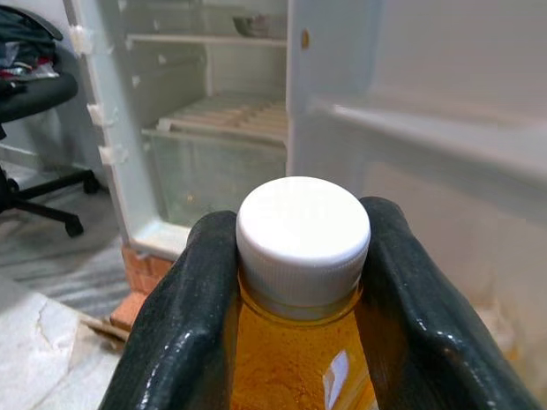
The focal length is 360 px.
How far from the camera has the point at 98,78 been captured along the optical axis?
597mm

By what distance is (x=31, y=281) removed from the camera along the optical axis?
98.2 cm

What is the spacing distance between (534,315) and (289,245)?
310mm

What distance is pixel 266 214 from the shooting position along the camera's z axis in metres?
0.075

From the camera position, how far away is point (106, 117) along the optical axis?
62.9 cm

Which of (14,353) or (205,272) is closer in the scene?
(205,272)

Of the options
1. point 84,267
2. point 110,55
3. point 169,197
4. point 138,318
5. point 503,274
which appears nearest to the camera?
point 138,318

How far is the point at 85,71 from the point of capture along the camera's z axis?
1.935 ft

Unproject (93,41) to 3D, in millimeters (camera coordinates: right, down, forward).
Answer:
(-289, -263, 570)

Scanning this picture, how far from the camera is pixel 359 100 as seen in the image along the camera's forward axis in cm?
33.3

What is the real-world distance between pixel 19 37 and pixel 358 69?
1.082 m

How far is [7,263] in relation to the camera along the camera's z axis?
1.047m

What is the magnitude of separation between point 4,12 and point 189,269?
4.433 feet

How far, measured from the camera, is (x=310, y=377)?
92mm

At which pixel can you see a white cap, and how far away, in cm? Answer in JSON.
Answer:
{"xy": [303, 227], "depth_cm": 7.2}

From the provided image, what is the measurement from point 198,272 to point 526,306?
32.0cm

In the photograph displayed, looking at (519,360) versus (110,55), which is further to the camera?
(110,55)

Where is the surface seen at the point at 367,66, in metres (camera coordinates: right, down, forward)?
(0.090, -0.133, 0.342)
